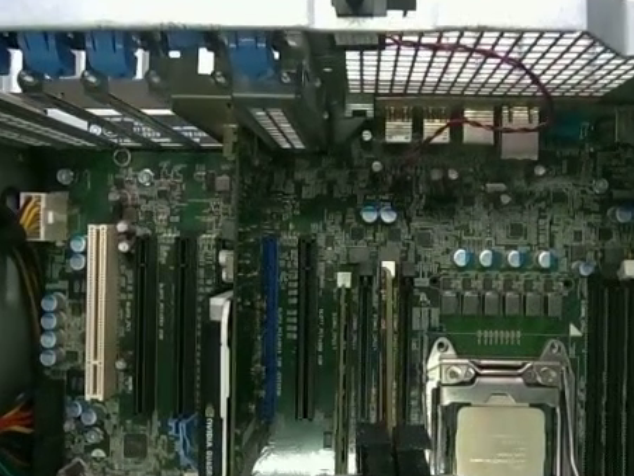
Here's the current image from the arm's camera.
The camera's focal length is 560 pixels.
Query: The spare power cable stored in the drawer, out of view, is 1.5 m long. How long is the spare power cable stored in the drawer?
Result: The spare power cable is 1.5 m long.
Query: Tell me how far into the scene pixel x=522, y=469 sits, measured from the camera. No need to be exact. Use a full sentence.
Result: Seen from the camera, pixel x=522, y=469 lies at a depth of 264 millimetres.
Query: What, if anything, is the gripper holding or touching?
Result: The gripper doesn't appear to be holding anything, though the dark shapes at the bottom edge make it hard to tell whether it is touching something.
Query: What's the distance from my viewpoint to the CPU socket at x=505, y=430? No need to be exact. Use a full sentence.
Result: From where the picture was taken, the CPU socket at x=505, y=430 is about 265 millimetres away.
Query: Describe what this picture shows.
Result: The picture looks down into an open computer case, showing a green motherboard with expansion slots, memory slots, a processor in its socket, and blue plastic clips along the rear panel.
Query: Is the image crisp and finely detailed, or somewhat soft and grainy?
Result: The image is somewhat soft and grainy.
